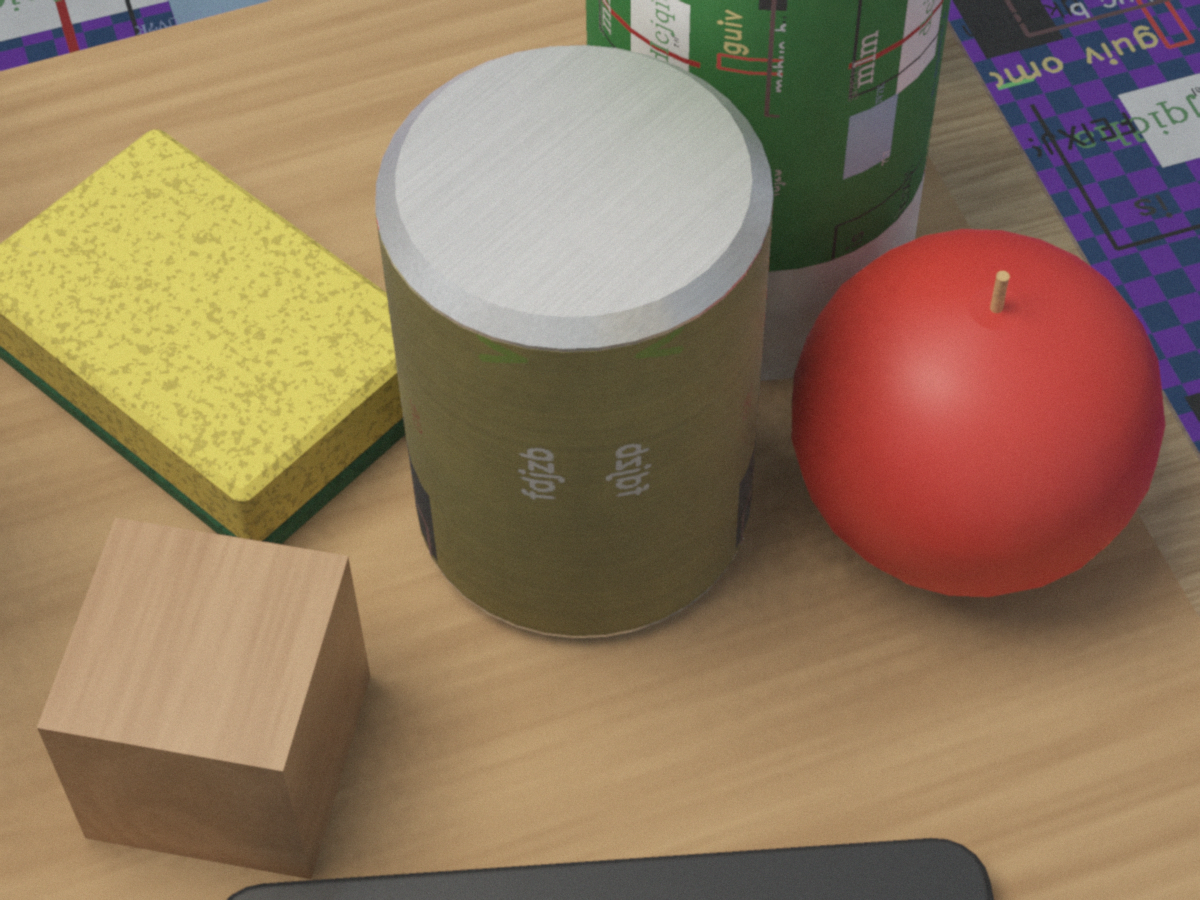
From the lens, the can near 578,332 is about 425 mm away.
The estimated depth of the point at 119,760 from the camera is 455 mm.
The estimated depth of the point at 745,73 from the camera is 470 mm.
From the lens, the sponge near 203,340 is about 527 mm away.
